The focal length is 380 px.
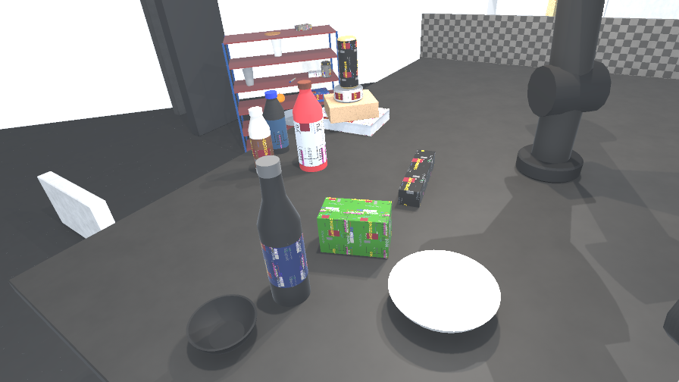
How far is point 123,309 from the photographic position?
1.947 ft

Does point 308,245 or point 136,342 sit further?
point 308,245

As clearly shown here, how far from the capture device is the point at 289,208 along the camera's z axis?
0.509 metres

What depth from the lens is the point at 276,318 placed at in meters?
0.560

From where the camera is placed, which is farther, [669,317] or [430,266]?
[430,266]

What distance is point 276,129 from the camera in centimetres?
98.4

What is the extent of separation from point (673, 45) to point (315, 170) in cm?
129.6

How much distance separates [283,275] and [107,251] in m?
0.394

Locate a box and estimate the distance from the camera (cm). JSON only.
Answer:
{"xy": [417, 178], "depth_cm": 79.8}

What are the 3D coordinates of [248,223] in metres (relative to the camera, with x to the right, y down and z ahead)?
(-0.181, 0.065, 0.763)

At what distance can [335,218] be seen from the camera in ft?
2.073

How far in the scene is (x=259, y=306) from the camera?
1.906ft

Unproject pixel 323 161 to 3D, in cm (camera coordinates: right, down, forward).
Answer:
(-3.9, -7.2, 92.5)

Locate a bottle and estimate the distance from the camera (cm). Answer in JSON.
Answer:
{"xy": [259, 134], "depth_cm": 87.2}

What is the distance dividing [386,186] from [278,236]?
1.294 ft

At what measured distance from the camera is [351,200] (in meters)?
0.675

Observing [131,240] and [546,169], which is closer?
[131,240]

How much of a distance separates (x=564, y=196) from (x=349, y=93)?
1.944 ft

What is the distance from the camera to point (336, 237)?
65.1 cm
